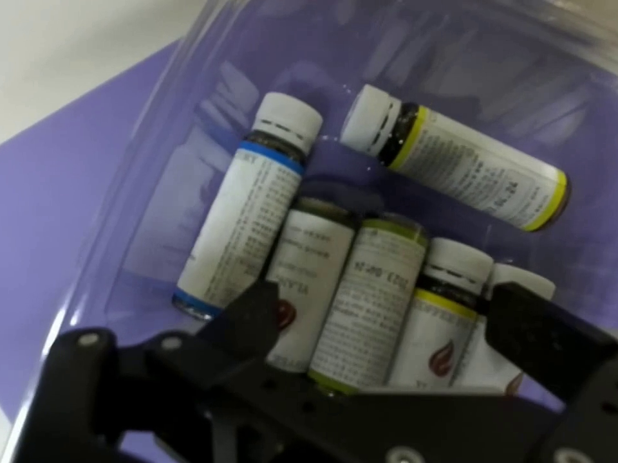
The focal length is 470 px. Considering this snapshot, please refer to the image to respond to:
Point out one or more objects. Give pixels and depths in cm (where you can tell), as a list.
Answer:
- purple sheet (15, 218): 16.5 cm
- yellow-banded bottle (458, 157): 16.0 cm
- blue-banded bottle (241, 222): 15.0 cm
- clear tub (121, 206)
- bottles (367, 301): 15.1 cm

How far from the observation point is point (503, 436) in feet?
0.27

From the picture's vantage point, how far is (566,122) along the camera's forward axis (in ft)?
0.62

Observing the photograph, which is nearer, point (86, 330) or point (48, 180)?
point (86, 330)

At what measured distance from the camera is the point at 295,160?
0.511 ft

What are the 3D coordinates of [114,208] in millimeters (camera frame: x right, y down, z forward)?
(-71, -9, 169)

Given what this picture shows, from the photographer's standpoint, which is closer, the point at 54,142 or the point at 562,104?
the point at 54,142

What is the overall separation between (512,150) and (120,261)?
0.14 meters

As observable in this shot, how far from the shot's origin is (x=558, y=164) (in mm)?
187

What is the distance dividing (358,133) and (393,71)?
0.04 metres

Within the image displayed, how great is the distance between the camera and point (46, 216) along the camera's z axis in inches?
6.56

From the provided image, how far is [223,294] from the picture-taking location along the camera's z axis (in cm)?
14.9

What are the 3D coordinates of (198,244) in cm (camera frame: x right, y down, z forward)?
(-3.6, 0.4, 15.3)

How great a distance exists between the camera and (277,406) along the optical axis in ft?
0.26

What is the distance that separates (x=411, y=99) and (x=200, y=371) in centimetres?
13.0

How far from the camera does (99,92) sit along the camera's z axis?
17.0cm

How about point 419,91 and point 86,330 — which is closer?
point 86,330

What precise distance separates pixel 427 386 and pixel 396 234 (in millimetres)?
49
